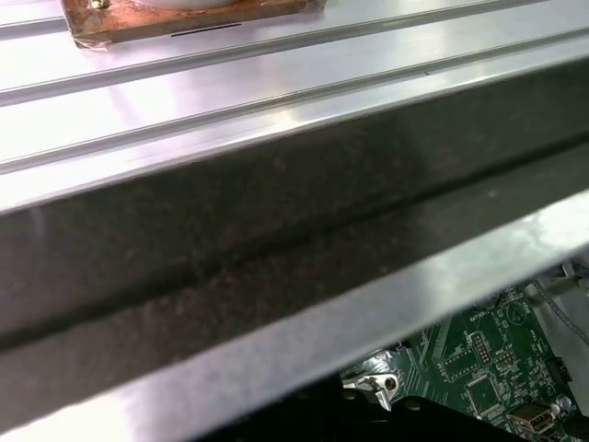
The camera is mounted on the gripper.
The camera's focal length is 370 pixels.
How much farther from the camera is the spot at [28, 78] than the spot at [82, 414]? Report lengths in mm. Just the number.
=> 170
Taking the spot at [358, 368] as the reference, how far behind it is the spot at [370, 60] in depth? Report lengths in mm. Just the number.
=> 65
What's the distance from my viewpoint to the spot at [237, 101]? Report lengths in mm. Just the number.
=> 216
